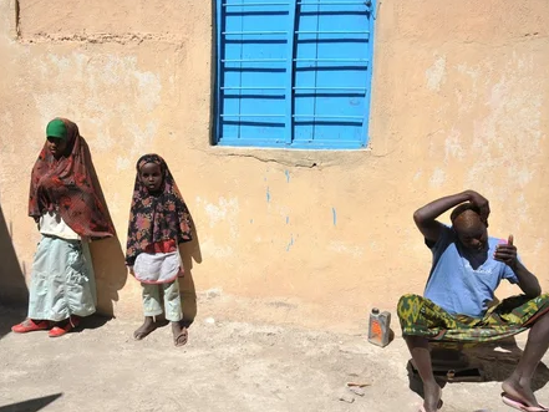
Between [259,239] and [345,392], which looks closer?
[345,392]

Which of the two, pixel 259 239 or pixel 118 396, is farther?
pixel 259 239

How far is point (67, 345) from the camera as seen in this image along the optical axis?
150 inches

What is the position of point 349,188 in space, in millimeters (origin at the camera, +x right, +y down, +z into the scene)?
(516, -121, 3737)

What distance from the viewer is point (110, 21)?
12.5 ft

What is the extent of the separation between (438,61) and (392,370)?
2.02 m

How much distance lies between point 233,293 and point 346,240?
0.93 m

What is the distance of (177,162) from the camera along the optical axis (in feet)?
12.8

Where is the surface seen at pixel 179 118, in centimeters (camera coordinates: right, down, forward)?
(-68, -62, 384)

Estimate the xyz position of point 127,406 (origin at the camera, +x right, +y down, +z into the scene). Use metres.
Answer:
(-0.83, 1.14, 3.06)

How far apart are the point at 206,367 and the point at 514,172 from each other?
7.87ft

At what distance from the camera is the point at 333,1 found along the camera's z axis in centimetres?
368

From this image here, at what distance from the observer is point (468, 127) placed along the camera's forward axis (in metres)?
3.58

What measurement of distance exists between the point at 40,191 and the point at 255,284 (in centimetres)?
168

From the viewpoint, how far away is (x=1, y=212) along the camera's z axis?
423 centimetres

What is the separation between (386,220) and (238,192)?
3.47 feet

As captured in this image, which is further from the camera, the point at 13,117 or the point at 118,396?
the point at 13,117

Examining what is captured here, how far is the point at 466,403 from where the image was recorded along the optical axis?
10.2ft

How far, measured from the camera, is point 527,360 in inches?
119

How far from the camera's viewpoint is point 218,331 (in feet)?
13.0

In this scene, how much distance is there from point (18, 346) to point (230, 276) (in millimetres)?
1567
